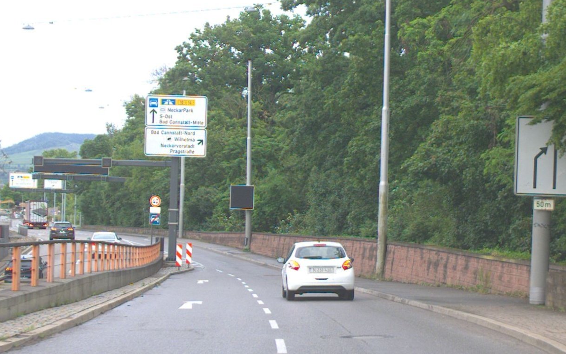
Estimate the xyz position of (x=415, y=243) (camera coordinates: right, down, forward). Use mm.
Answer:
(5365, 2670, 64773)

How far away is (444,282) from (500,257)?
368 cm

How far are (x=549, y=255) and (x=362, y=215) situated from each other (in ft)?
113

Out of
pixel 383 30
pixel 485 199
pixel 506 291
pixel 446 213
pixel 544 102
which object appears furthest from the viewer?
pixel 383 30

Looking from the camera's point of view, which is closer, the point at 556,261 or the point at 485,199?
the point at 556,261

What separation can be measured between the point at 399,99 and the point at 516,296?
115 feet

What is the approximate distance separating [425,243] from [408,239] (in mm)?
4395

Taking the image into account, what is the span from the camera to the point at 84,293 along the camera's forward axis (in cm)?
3289

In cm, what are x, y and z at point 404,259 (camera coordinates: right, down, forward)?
(504, 342, 6643)

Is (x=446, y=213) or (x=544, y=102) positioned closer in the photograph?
(x=544, y=102)

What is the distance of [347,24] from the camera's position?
7733cm

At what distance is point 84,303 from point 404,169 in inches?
1690

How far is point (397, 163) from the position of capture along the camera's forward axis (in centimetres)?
7272

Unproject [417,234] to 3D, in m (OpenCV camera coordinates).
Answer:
(5.65, 2.38, 67.41)

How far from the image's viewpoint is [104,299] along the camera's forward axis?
3484cm

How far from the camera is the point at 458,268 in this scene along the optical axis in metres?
54.8

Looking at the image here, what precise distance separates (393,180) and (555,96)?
140 ft

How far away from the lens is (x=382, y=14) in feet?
258

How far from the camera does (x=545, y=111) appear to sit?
96.7ft

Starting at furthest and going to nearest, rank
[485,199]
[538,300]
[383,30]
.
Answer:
[383,30]
[485,199]
[538,300]

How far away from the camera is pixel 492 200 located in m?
46.6

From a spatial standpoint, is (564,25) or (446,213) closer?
(564,25)

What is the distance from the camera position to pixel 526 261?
4495 centimetres
